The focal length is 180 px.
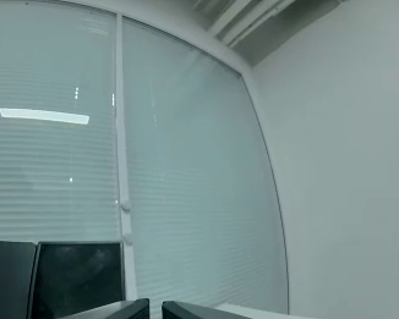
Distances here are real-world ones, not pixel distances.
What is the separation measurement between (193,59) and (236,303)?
1.444 metres

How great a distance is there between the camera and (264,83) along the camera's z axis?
1.713 meters

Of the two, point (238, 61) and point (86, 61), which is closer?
point (86, 61)

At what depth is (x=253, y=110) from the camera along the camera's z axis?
151.1 centimetres

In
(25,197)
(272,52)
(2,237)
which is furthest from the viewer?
(272,52)

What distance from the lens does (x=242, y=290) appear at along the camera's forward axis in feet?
2.497

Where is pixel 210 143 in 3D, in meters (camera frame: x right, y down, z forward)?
(0.053, -0.081, 0.971)

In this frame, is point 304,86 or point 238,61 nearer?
point 304,86

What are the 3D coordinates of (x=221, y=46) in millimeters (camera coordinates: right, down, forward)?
(223, -1016, 1668)

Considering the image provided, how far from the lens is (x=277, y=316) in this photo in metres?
0.483

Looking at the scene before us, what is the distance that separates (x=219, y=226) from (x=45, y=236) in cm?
68.5

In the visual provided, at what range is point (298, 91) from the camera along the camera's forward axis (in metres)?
1.494

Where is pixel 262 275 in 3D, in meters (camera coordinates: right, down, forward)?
(0.378, 0.608, 0.894)

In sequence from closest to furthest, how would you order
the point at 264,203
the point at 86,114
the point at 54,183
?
1. the point at 54,183
2. the point at 86,114
3. the point at 264,203

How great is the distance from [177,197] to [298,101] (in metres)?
1.301

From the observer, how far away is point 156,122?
0.791 meters

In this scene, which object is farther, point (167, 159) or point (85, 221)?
point (167, 159)

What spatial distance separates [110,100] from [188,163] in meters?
0.415

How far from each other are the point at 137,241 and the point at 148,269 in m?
0.104

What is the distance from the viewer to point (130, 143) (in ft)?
2.183

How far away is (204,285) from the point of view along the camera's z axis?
2.067 ft

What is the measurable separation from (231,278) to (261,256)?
272 mm

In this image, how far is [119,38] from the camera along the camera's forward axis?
87.6cm
